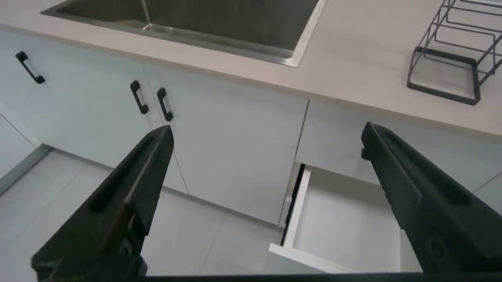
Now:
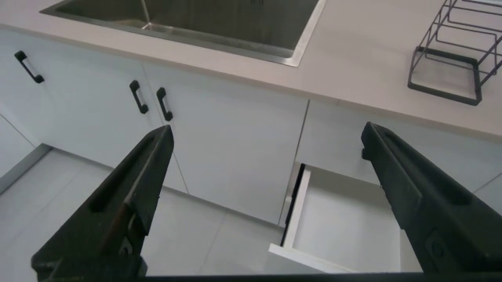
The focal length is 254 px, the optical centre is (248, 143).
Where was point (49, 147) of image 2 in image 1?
[49, 148]
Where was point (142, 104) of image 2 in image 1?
[142, 104]
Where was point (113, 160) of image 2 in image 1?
[113, 160]
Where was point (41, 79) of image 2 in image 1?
[42, 80]
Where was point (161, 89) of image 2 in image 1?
[162, 89]
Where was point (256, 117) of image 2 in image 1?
[256, 117]
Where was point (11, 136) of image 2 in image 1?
[11, 137]
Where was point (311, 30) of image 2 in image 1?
[311, 30]
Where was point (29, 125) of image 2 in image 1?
[29, 126]
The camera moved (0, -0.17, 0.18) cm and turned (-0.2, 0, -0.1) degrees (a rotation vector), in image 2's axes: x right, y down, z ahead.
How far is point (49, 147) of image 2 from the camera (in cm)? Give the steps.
In image 1: (49, 148)
Lens distortion: small
Without the rotation = (49, 148) rotated by (0.2, 0, 0.1) degrees = (49, 147)
Shift in x = 49 - 49 = 0 px, too small to triangulate
Depth by eye ~ 122.0 cm
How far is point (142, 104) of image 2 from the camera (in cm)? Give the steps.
In image 1: (142, 104)
Lens distortion: small
Without the rotation = (142, 104) rotated by (0.2, 0, 0.1) degrees = (142, 103)
Shift in y = 103 - 104 = -1 px, too small to triangulate
Depth by eye ~ 66.4 cm
